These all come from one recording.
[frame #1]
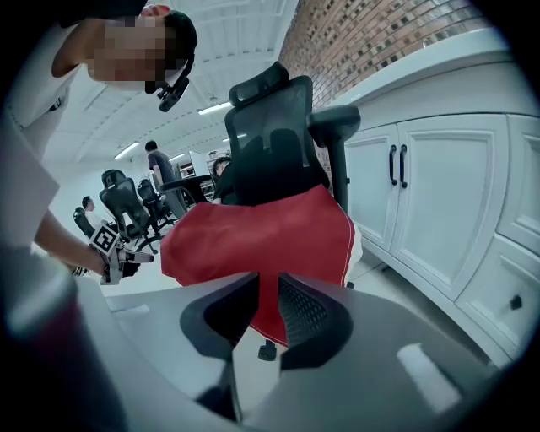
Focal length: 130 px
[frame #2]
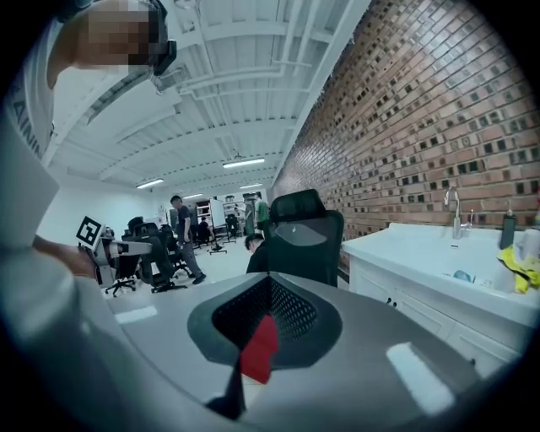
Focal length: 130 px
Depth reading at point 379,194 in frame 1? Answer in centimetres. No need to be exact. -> About 36 centimetres
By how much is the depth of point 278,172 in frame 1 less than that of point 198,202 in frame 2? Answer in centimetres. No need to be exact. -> 416 centimetres
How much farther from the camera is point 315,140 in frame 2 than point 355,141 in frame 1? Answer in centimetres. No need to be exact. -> 130 centimetres
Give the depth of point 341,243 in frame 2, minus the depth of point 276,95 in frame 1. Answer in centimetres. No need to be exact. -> 14 centimetres
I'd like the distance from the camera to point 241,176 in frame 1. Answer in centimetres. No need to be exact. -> About 60 centimetres
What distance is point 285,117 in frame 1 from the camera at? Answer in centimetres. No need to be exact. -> About 48 centimetres
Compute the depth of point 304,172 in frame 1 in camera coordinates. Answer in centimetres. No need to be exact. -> About 48 centimetres
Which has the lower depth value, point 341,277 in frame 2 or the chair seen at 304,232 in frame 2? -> The chair seen at 304,232 in frame 2
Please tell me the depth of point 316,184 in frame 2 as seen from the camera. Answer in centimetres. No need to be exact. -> About 196 centimetres
